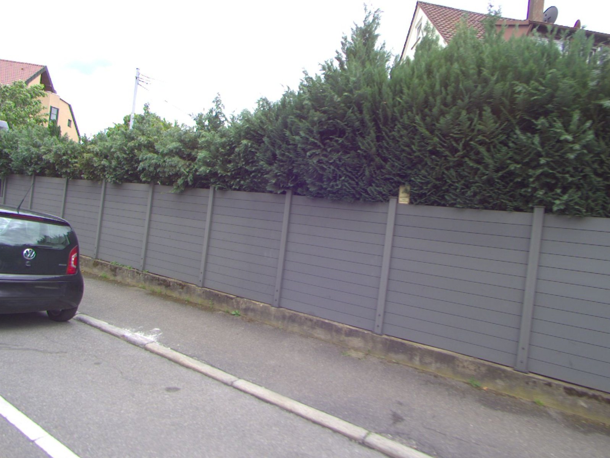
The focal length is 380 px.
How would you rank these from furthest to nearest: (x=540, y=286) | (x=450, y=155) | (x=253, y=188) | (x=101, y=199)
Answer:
(x=101, y=199) > (x=253, y=188) > (x=450, y=155) > (x=540, y=286)

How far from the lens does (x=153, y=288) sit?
776 centimetres

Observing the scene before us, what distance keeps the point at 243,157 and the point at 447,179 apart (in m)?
3.46

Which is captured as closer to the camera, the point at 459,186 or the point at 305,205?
the point at 459,186

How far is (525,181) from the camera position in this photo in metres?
4.49

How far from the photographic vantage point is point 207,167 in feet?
22.8

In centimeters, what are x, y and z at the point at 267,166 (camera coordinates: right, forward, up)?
(-60, 612, 96)

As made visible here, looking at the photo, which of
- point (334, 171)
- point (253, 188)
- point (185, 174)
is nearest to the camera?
point (334, 171)

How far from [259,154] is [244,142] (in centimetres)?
32

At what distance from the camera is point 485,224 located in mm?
4694

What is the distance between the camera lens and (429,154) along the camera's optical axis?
4879mm

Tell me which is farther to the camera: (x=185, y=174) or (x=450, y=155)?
(x=185, y=174)

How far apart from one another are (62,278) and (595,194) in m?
6.60

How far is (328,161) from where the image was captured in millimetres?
5501

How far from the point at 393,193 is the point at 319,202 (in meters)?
1.20

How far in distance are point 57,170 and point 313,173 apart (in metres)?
8.15

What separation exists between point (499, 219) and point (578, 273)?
100cm

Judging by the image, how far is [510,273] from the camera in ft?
14.8

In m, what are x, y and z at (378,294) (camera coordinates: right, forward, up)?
(1.05, 5.31, -0.89)

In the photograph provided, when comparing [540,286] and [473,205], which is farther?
[473,205]

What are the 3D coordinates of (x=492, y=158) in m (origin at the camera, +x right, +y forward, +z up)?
(2.24, 4.46, 0.81)

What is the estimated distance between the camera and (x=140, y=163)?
761 cm

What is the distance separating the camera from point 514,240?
4509mm
